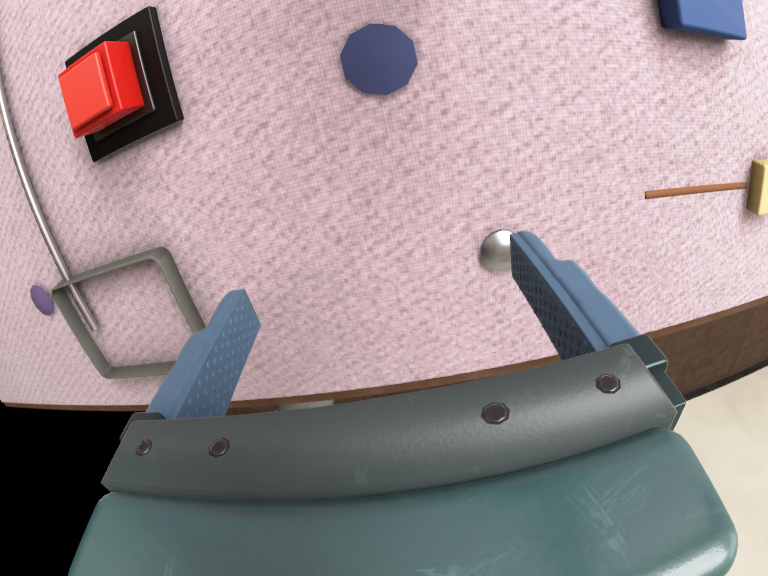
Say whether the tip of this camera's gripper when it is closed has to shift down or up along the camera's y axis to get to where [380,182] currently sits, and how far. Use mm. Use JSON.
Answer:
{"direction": "up", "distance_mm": 75}

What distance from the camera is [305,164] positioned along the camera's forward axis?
0.859 feet

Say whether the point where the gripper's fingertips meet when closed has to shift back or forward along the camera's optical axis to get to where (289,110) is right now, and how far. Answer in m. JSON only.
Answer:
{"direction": "forward", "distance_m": 0.088}

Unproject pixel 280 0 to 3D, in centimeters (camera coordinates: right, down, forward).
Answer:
(-7.1, -19.8, 19.9)

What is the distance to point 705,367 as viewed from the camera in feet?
4.600

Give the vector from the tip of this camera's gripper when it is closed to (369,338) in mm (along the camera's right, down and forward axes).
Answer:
(-10, 49, 189)

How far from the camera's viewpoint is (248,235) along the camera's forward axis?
0.953 ft

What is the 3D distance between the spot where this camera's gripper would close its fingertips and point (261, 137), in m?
0.169

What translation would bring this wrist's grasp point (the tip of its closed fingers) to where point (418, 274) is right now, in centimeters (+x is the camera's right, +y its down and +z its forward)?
(3.1, -0.9, 15.5)

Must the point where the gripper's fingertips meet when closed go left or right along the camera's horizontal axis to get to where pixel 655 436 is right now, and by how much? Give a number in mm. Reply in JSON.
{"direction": "right", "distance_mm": 44}

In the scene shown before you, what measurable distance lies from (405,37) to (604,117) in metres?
0.161

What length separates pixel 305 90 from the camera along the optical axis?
234mm

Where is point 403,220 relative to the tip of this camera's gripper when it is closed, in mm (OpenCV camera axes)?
(18, -49, 131)

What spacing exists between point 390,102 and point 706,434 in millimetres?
2044

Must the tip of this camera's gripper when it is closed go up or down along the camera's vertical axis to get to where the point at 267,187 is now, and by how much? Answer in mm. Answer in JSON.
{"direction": "up", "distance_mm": 74}

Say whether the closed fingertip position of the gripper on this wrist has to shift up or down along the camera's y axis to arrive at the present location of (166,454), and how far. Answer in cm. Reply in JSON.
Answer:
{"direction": "down", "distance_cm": 3.6}

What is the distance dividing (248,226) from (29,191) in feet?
0.836

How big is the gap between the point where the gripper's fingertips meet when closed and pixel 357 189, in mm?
139

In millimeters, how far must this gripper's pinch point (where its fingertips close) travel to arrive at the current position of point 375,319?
181

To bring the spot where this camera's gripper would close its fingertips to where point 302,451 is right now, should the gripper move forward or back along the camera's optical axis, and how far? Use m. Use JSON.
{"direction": "back", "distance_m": 0.094}
